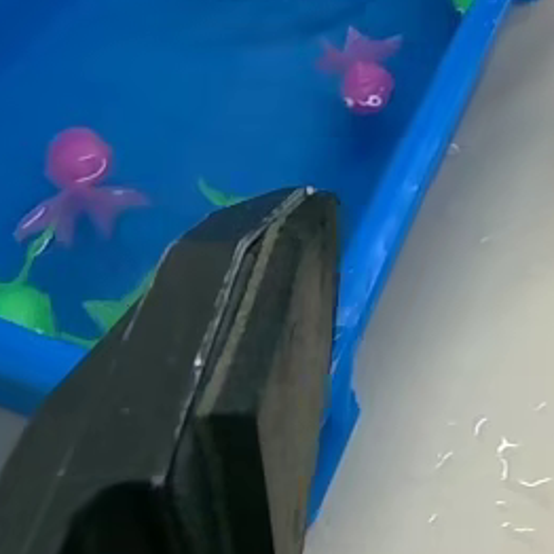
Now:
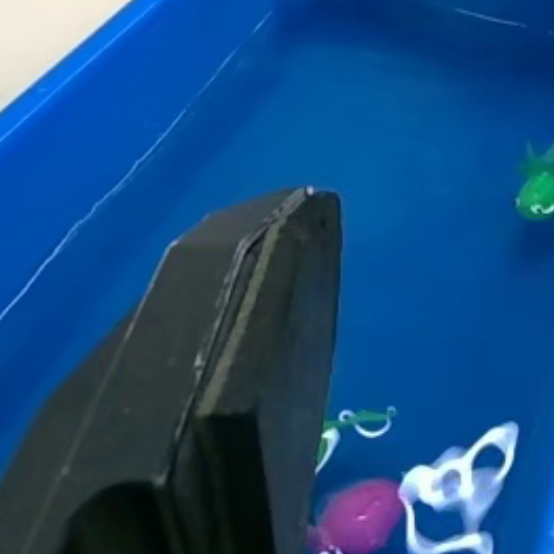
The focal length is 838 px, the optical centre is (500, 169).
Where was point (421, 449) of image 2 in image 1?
hidden
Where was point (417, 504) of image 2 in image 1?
hidden
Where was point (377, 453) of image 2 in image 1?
hidden
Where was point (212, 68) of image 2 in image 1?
out of view
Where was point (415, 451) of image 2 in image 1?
hidden
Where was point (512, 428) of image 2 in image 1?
hidden
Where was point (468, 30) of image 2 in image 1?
out of view
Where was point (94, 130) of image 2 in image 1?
out of view
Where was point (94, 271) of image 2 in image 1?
out of view
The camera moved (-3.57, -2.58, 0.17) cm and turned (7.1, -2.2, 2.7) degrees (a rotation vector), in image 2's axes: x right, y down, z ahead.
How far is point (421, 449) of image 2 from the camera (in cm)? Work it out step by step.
Match in image 1: hidden, so can't triangulate
Estimated depth ≈ 24.4 cm
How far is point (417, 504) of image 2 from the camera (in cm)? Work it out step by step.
Match in image 1: hidden, so can't triangulate
Estimated depth ≈ 23.3 cm
